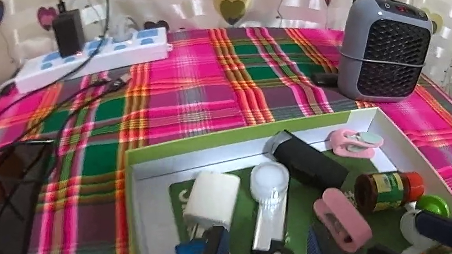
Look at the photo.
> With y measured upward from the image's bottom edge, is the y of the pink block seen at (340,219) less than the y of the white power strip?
yes
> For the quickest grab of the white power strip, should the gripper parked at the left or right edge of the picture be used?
left
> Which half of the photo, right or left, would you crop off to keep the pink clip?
left
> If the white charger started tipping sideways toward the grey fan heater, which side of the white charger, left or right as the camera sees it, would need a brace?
right
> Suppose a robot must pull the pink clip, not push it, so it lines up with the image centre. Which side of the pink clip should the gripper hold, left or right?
left
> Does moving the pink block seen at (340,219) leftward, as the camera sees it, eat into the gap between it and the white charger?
yes
